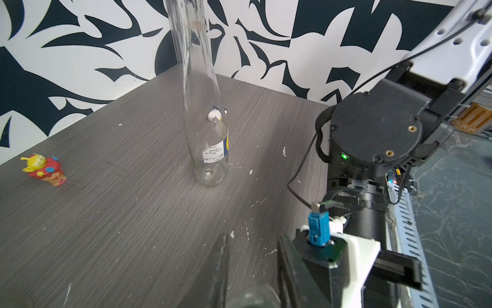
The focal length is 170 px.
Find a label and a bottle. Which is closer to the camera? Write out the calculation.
Label: pixel (216, 152), depth ~ 30.3 cm
Bottle: pixel (205, 121), depth ~ 26.4 cm
Compare the depths: 26.4 < 30.3
Answer: bottle
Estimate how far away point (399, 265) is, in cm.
13.5
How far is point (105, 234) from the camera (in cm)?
29.7
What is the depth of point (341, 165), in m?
0.18
